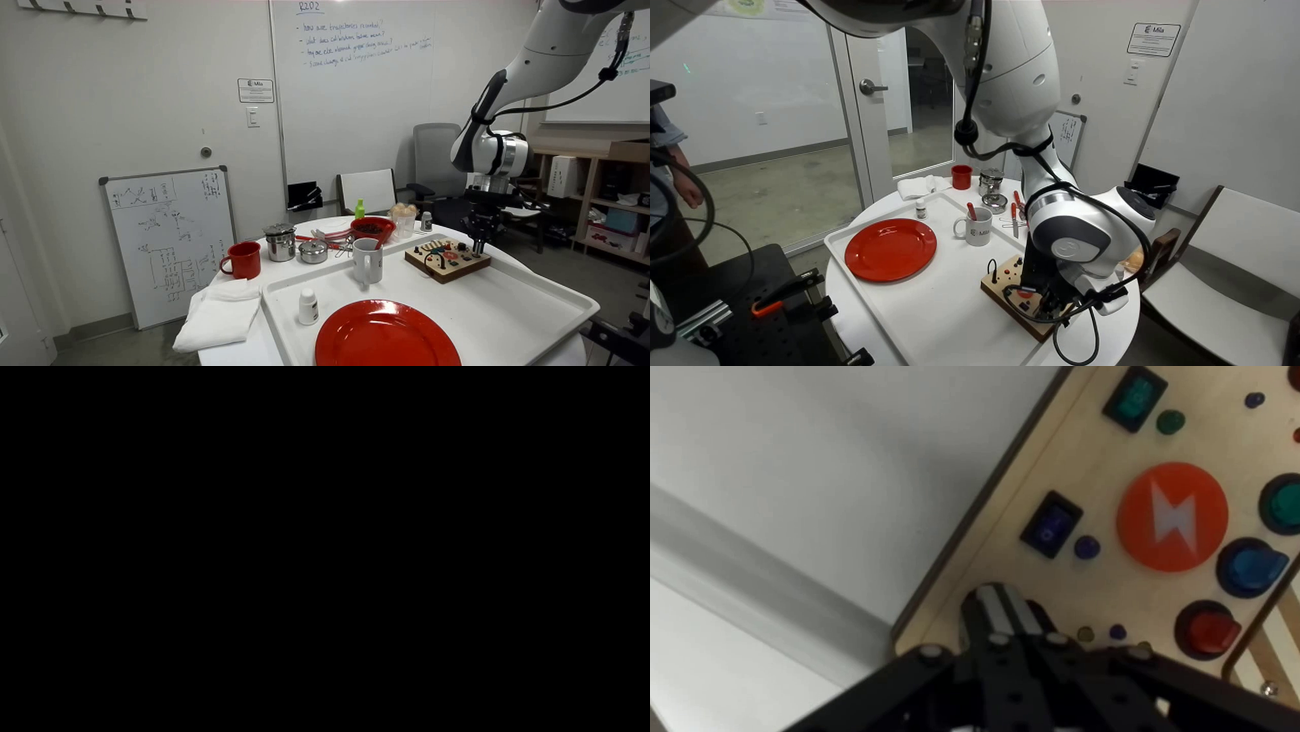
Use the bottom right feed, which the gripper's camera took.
<question>the blue rocker switch near (1051, 524), width
Measure in cm. Use a full sentence.</question>
<answer>The span of the blue rocker switch near (1051, 524) from edge to edge is 1.5 cm.</answer>
<question>Can you estimate how long the blue rocker switch near (1051, 524) is in cm? Use a full sentence.</question>
<answer>The length of the blue rocker switch near (1051, 524) is about 2.1 cm.</answer>
